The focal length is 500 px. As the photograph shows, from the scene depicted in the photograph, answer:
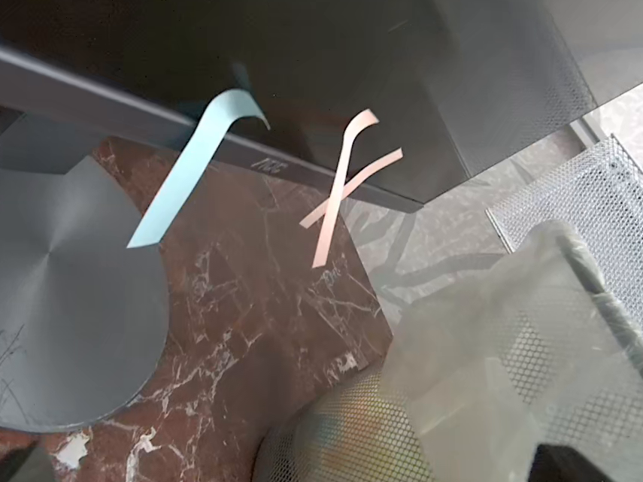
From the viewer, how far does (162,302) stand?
1.234ft

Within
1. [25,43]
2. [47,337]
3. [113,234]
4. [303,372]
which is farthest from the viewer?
[303,372]

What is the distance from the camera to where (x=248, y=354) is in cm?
46.1

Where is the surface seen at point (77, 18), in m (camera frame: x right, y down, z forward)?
(-0.055, -0.047, 0.106)

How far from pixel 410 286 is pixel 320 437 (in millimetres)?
503

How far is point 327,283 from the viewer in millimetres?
677

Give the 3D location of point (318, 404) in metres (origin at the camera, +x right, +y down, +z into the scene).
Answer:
(-0.004, 0.121, 0.421)

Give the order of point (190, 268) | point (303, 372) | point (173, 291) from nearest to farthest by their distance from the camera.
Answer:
1. point (173, 291)
2. point (190, 268)
3. point (303, 372)

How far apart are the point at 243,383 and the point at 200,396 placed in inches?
2.22

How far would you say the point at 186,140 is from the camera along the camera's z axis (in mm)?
175

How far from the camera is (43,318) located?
288 millimetres

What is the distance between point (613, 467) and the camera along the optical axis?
25.0 cm

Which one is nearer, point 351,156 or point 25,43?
point 25,43

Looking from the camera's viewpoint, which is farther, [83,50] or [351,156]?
[351,156]

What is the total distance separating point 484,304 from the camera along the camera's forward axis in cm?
33.4

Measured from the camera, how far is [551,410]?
0.269 meters

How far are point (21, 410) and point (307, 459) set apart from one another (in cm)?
20.8

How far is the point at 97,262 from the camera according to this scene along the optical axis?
13.32 inches

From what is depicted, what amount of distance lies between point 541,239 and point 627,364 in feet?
0.334

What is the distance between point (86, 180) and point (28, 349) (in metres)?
0.131

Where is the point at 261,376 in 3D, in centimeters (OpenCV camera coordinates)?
(-5.6, 11.1, 46.4)

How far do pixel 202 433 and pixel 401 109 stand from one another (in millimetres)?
258
